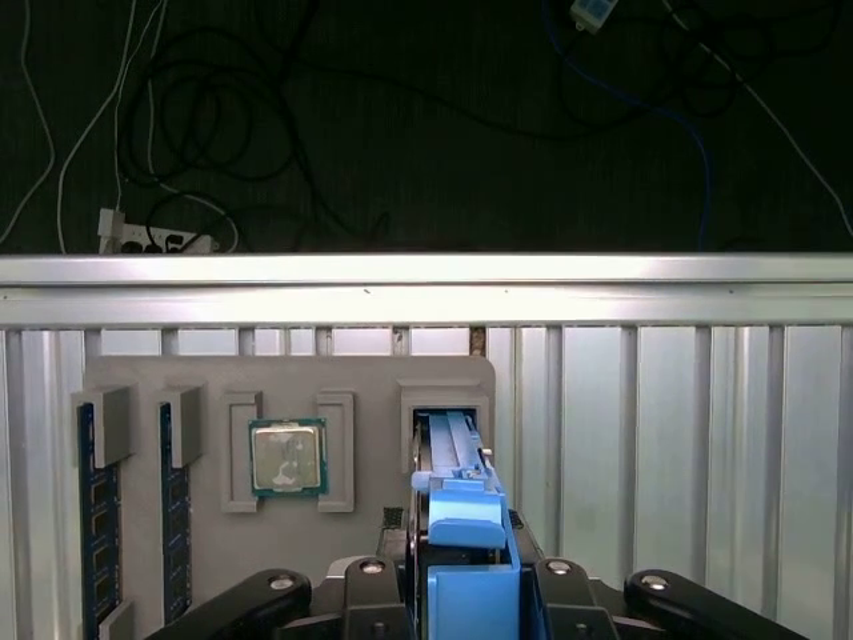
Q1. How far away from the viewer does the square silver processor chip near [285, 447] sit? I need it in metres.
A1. 0.253 metres.

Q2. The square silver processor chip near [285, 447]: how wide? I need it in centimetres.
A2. 3.3 centimetres.

